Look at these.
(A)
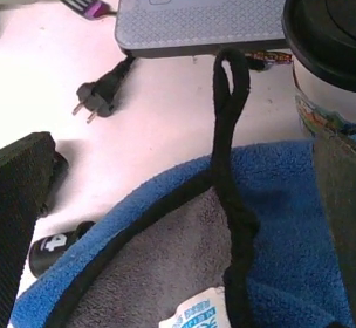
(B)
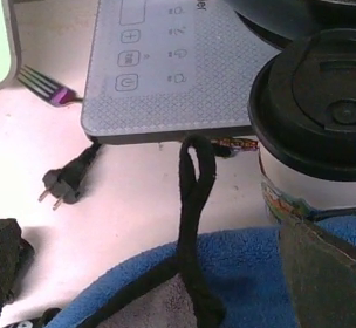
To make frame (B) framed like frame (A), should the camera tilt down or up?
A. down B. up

A. down

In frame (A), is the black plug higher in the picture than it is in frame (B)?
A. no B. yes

B. yes

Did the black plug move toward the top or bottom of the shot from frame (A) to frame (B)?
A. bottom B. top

A. bottom

